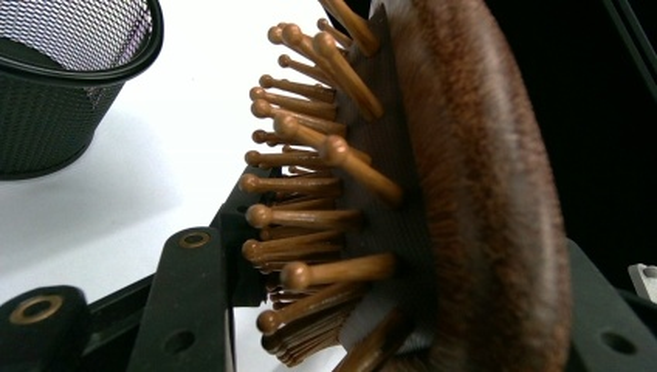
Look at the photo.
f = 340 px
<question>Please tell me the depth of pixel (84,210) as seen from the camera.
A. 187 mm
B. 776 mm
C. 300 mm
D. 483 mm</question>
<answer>A</answer>
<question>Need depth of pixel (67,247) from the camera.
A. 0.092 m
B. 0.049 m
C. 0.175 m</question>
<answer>C</answer>
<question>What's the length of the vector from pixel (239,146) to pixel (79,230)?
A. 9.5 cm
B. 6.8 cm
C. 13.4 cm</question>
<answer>C</answer>
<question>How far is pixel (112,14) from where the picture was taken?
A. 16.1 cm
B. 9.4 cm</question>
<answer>A</answer>
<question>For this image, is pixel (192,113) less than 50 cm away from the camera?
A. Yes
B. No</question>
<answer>A</answer>
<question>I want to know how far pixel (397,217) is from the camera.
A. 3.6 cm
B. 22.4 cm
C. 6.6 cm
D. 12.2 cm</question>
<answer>C</answer>
